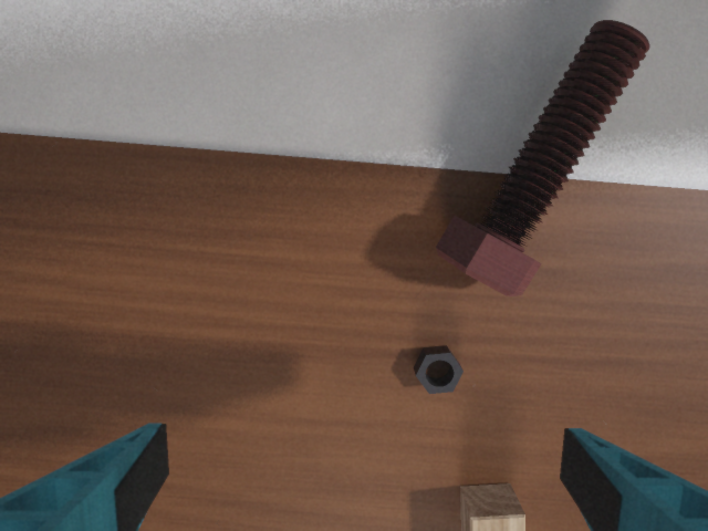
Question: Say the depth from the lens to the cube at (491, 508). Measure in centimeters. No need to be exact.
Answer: Approx. 20 cm

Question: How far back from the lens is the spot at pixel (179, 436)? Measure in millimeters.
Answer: Approx. 215 mm

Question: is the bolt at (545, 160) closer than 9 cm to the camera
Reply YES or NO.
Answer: NO

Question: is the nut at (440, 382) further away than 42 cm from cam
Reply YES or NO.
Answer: NO

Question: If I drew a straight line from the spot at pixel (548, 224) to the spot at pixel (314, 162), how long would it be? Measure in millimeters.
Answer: Approx. 91 mm

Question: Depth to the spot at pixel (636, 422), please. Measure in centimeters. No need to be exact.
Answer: Approx. 21 cm

